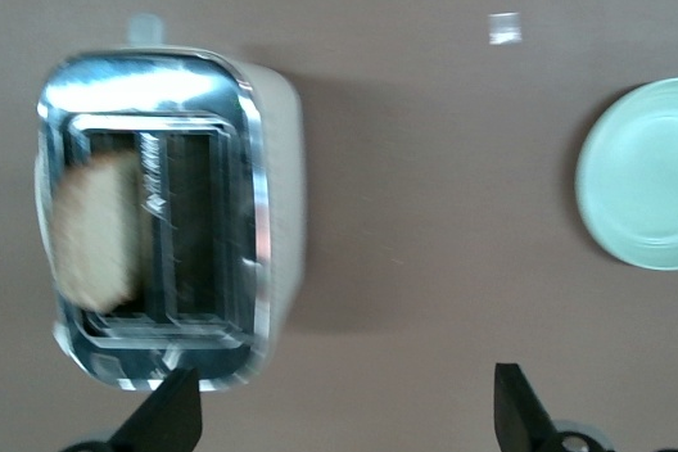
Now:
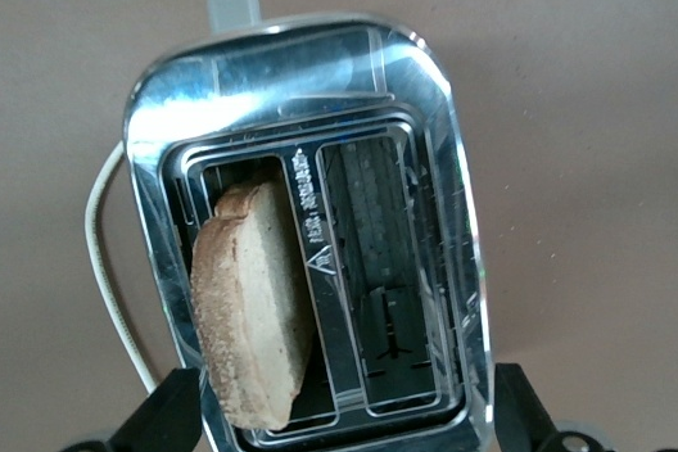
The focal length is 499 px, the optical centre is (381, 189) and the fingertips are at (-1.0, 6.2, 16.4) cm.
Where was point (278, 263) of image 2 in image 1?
[130, 206]
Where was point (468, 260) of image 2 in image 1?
[249, 226]
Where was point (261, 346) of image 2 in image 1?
[94, 251]
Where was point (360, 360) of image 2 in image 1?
[170, 281]
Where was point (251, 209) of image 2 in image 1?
[109, 164]
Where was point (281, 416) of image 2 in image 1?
[101, 302]
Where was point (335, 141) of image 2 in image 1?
[177, 132]
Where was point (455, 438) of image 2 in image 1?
[229, 357]
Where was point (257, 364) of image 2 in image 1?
[85, 260]
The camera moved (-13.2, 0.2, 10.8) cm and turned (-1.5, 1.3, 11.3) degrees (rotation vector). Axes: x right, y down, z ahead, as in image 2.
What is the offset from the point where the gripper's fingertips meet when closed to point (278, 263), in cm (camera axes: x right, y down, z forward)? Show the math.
In image 1: (130, 206)
Lens distortion: small
With the camera's turn undone = (130, 206) rotated by (1.5, -1.3, -11.3) degrees = (123, 244)
Shift in x = 123 - 278 = -155 px
Pixels from centre = 123 - 381 = -258 px
Depth = (focal length * move right - pixels from centre * move ahead) / shift = (499 * (-13.2) - (-258) * 10.8) / (-155) = (-6586.8 - (-2786.4)) / (-155) = -3800.4 / (-155) = 24.5 cm
Right of the camera = (x - centre x) * depth / focal length = (278 - 381) * 24.5 / 499 = -5.1 cm
Down from the camera = (y - centre y) * depth / focal length = (263 - 189) * 24.5 / 499 = 3.6 cm
Offset = (right, down, depth) - fingertips = (-5.1, 3.6, 24.5) - (-1.0, 6.2, 16.4) = (-4.1, -2.6, 8.1) cm
Between the fingers? no
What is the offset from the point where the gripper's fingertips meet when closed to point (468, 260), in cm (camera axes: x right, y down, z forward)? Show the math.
In image 1: (249, 226)
Lens distortion: small
With the camera's turn undone = (249, 226) rotated by (1.5, -1.3, -11.3) degrees = (246, 239)
Shift in x = 246 - 468 = -222 px
Pixels from centre = 246 - 381 = -135 px
Depth = (focal length * move right - pixels from centre * move ahead) / shift = (499 * (-13.2) - (-135) * 10.8) / (-222) = (-6586.8 - (-1458)) / (-222) = -5128.8 / (-222) = 23.1 cm
Right of the camera = (x - centre x) * depth / focal length = (468 - 381) * 23.1 / 499 = 4.0 cm
Down from the camera = (y - centre y) * depth / focal length = (260 - 189) * 23.1 / 499 = 3.3 cm
Offset = (right, down, depth) - fingertips = (4.0, 3.3, 23.1) - (-1.0, 6.2, 16.4) = (5.0, -2.9, 6.7) cm
Between the fingers? no
